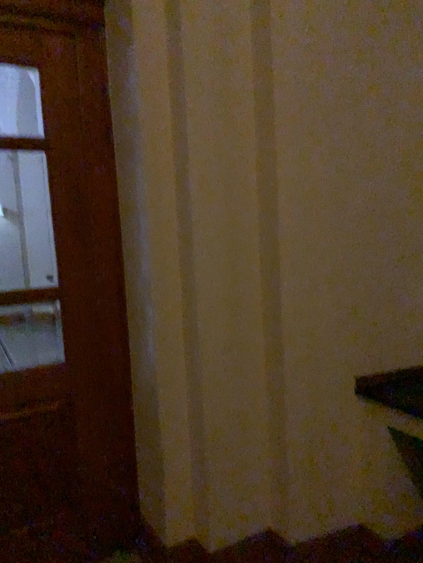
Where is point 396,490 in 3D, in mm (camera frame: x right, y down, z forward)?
(853, 988, 2141)

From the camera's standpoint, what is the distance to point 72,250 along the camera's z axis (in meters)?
2.29

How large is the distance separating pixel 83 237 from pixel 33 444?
1.03 meters

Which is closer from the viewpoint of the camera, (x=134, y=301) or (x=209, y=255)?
(x=209, y=255)

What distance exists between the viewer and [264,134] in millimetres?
2045

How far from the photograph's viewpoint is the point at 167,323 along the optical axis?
2.14 metres

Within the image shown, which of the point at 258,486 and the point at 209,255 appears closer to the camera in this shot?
the point at 209,255

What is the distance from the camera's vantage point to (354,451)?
225cm

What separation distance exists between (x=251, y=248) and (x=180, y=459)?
3.41 feet

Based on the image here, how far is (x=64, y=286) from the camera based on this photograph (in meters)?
2.29

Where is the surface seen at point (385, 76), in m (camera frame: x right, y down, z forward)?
(0.82, -0.93, 2.18)

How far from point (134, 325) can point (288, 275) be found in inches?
30.8

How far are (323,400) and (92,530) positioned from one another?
1.38 metres

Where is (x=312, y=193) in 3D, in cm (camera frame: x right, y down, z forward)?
(46, -37, 209)

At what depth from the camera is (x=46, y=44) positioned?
2.15m

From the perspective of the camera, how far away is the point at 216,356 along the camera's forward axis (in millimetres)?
2078

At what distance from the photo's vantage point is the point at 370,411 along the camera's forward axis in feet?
7.05

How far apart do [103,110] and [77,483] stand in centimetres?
188

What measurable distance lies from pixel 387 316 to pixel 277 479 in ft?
3.07

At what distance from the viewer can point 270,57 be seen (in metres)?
2.01
